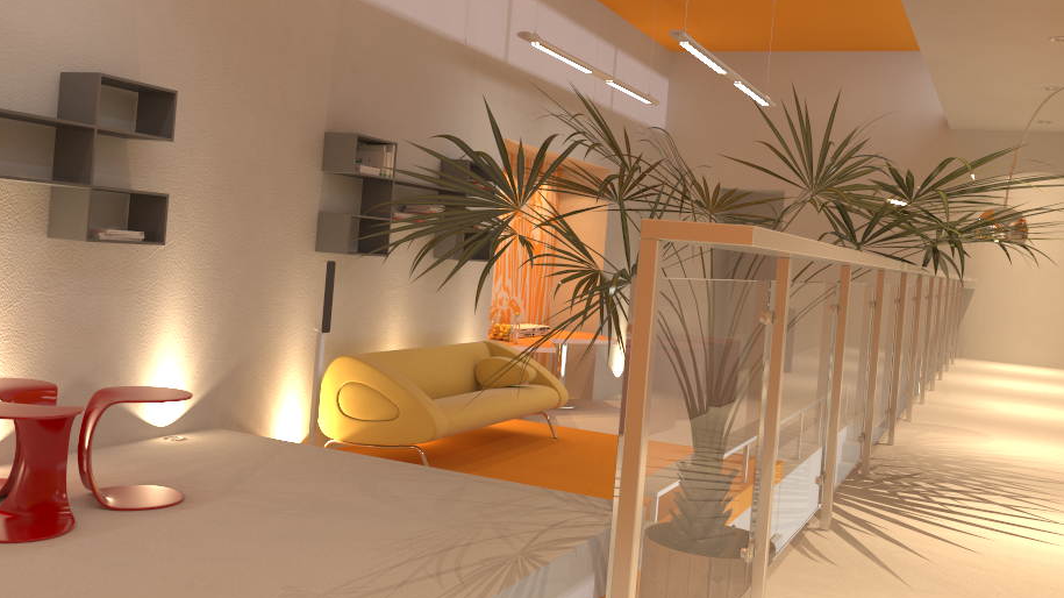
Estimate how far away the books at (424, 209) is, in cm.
768.9
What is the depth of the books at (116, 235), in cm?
504.5
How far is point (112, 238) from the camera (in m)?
5.032
